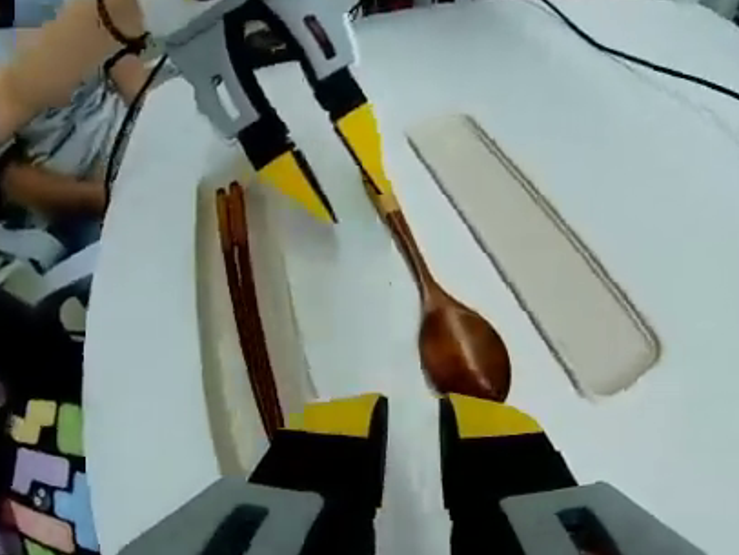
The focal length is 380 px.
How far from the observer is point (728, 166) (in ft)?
0.718

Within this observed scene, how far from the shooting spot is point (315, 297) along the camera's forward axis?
221 mm

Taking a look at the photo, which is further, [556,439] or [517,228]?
[517,228]

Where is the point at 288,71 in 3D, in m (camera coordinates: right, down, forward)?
(-0.098, -0.229, 0.386)

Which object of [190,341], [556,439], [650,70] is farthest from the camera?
[650,70]

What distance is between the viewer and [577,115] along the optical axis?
10.89 inches

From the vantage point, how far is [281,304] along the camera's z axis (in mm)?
221

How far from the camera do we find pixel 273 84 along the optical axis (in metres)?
0.374

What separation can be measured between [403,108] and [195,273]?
0.719ft

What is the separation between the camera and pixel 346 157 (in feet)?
0.933

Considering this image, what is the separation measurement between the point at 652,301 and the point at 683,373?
0.049 metres

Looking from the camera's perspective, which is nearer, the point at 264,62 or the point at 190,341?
the point at 190,341

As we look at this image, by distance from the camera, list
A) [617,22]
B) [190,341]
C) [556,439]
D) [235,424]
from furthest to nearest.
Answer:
[617,22], [190,341], [235,424], [556,439]

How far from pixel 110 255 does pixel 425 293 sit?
25.8cm

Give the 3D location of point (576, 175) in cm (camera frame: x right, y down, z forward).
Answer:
(14.8, -7.1, 24.0)

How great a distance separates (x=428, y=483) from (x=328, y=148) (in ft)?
0.812

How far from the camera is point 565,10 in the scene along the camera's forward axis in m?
0.427

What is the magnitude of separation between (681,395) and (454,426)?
15.4 centimetres

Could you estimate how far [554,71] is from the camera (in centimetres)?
32.1

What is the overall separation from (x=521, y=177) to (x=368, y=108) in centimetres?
12.7

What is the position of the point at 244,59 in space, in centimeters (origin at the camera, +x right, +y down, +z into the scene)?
(-7.0, -11.2, 17.2)

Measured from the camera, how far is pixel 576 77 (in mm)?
313

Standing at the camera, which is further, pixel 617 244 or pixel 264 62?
pixel 264 62
